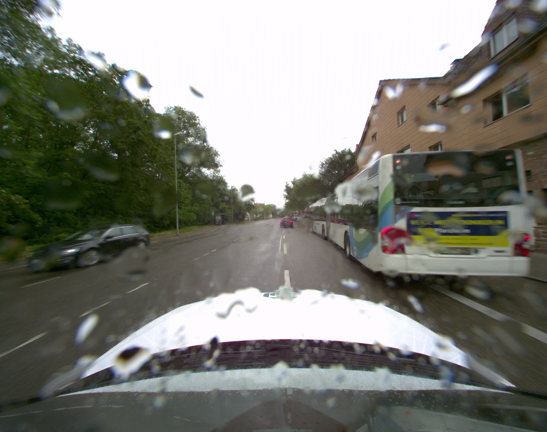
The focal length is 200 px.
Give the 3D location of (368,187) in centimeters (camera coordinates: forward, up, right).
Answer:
(408, 53, 182)

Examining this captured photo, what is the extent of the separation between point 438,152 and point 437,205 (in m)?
0.99

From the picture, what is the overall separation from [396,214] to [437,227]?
0.77 meters

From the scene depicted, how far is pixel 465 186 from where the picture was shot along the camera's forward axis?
3829mm

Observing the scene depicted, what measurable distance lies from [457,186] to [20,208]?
1877cm

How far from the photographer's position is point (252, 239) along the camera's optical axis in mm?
13562

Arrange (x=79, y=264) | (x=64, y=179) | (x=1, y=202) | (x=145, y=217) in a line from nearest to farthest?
(x=79, y=264), (x=1, y=202), (x=64, y=179), (x=145, y=217)

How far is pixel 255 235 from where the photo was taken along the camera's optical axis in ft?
54.2

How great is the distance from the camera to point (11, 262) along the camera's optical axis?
7615mm

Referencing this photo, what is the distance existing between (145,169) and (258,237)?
1475 cm

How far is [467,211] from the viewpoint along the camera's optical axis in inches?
148

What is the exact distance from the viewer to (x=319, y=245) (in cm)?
1043

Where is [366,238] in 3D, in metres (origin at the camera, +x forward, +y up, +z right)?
(5.00, -0.58, 2.17)

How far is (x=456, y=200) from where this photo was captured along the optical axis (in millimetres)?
3721

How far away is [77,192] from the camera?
45.2 ft

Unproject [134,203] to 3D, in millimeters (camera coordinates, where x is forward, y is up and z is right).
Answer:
(22230, 1268, -15525)

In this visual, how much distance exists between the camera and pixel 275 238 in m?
14.1

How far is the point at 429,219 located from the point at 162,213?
2786cm

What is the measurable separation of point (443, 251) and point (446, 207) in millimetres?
818

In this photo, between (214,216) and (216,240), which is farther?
(214,216)

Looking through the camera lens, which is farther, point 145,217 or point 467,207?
point 145,217

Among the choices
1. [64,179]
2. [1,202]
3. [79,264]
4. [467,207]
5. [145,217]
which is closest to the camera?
[467,207]
